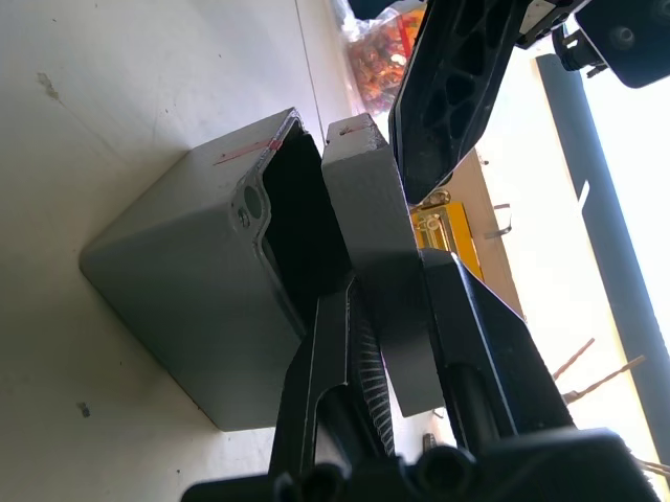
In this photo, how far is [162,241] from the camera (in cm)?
9.0

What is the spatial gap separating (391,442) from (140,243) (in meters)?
0.067

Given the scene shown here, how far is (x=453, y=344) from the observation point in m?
0.063

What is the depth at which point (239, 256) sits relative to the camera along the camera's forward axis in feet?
0.296

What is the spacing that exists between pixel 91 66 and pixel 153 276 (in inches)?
2.59

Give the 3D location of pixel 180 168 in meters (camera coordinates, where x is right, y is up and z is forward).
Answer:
(-0.049, 0.026, 0.132)

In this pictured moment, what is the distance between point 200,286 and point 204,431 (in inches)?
2.18

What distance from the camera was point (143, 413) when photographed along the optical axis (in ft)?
0.338

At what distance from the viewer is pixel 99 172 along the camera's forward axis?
0.108 meters

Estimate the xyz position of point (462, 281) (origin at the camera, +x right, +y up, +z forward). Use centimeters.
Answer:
(2.3, -0.6, 7.4)

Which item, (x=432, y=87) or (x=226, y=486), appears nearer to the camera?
(x=226, y=486)

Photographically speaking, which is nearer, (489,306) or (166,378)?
(489,306)

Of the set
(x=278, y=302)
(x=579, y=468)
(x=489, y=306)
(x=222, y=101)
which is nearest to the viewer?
(x=579, y=468)

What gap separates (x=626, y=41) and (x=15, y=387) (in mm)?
191

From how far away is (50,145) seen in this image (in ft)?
0.313

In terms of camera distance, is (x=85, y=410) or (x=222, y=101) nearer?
(x=85, y=410)

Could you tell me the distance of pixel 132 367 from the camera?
0.103 m

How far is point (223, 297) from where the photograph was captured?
0.096 meters

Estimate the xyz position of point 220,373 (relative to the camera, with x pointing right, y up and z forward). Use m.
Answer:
(-0.030, -0.034, 0.110)

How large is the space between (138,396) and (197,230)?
1.89 inches

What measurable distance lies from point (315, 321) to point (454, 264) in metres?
0.029

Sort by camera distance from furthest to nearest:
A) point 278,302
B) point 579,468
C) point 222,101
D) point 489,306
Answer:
point 222,101, point 278,302, point 489,306, point 579,468

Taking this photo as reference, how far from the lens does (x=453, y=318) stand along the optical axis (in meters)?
0.067
